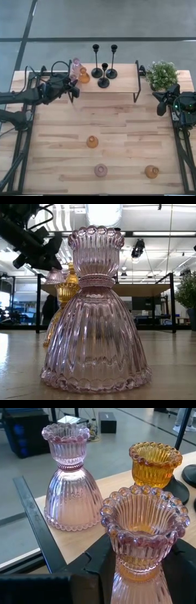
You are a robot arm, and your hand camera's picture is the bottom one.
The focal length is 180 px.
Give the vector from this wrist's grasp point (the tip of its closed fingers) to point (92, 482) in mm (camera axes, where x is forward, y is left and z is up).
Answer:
(77, 30, 44)

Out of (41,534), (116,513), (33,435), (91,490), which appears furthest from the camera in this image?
(33,435)

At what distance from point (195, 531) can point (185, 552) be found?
0.131 meters

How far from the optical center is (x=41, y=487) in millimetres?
1940

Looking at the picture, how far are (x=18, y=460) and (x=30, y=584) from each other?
2568 mm

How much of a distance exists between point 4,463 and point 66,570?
100.38 inches

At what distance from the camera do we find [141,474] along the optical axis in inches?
5.00

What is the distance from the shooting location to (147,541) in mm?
66

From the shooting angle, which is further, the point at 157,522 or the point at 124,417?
the point at 124,417

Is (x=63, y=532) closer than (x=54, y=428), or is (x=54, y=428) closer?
(x=54, y=428)

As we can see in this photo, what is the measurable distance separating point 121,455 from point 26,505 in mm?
2497

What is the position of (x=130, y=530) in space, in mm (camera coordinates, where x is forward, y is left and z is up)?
(100, -19, -14)

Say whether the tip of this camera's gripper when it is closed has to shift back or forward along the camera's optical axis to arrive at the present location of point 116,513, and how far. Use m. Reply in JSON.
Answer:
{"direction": "back", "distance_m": 0.019}

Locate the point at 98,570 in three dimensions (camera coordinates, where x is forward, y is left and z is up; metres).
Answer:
(0.061, 0.000, -0.022)

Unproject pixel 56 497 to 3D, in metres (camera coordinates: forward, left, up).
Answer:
(0.175, 0.038, 0.008)

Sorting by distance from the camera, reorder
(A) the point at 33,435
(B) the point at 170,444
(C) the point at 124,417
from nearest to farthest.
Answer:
(A) the point at 33,435 < (B) the point at 170,444 < (C) the point at 124,417

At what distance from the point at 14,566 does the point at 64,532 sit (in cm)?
15.8

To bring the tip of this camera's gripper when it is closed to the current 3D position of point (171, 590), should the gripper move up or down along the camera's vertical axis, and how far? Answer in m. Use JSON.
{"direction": "down", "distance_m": 0.020}

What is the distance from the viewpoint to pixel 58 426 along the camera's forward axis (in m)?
0.158

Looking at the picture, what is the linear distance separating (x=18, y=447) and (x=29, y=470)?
357 millimetres

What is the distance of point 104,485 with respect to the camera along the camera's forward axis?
0.812 ft

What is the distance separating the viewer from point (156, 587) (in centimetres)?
10.4

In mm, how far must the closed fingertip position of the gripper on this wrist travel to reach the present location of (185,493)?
145

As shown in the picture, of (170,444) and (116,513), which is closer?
(116,513)

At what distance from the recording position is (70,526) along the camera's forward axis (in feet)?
0.594

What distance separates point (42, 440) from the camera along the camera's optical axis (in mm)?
2384

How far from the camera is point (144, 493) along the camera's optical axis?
90mm
